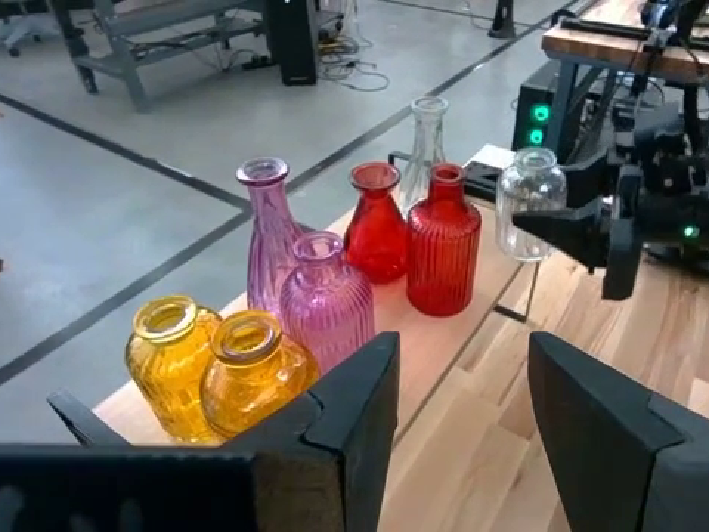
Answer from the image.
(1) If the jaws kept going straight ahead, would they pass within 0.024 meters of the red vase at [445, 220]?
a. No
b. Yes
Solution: a. No
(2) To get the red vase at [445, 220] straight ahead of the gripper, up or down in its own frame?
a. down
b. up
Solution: a. down
